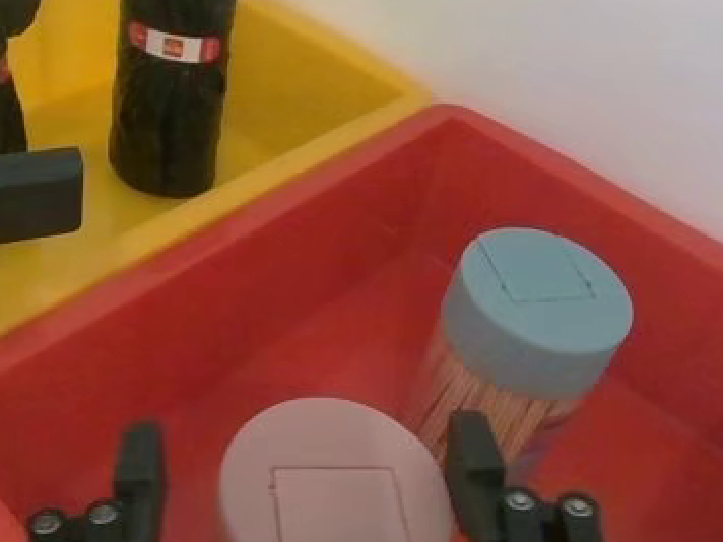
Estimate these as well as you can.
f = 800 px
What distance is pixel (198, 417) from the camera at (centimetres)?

roughly 25.9 centimetres

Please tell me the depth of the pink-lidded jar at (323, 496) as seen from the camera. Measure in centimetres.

roughly 16.2 centimetres

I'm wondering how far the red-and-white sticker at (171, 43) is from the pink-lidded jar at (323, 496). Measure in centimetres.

roughly 19.5 centimetres

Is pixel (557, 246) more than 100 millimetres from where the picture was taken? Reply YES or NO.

YES

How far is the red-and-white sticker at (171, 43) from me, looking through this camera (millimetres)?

roughly 292 millimetres

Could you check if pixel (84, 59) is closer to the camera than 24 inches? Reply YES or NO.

YES

